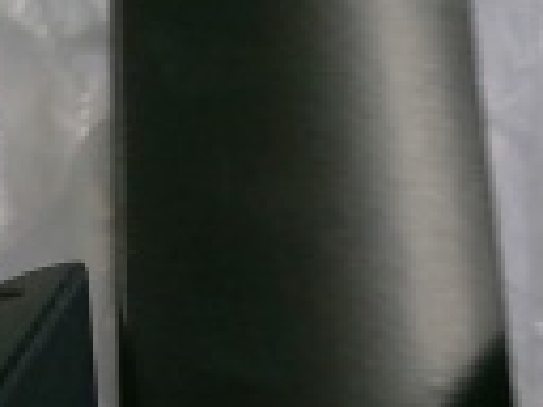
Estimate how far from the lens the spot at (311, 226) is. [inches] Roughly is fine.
4 inches.
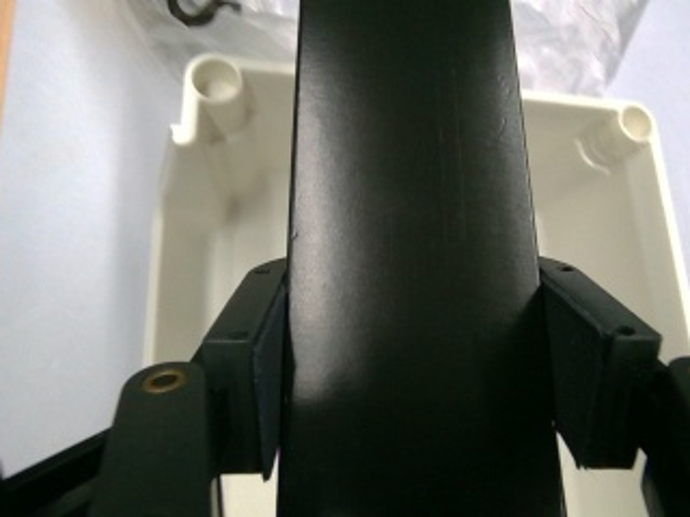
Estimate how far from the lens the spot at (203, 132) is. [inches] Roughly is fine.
7 inches.
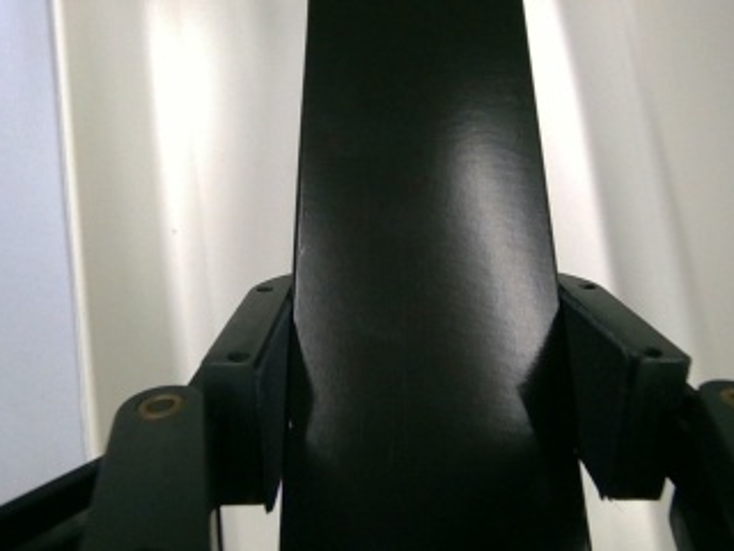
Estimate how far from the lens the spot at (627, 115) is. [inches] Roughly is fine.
8 inches.
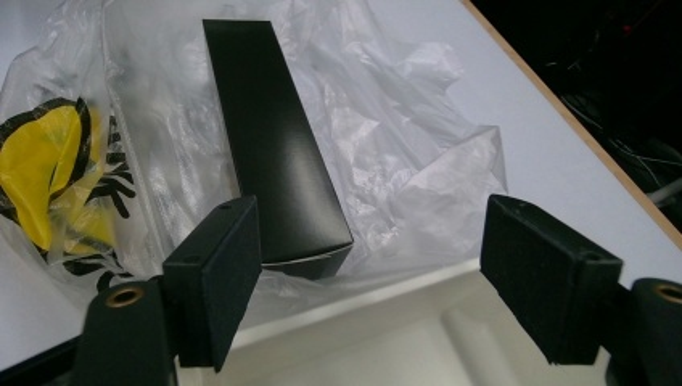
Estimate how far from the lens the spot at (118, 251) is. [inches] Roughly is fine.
7 inches.
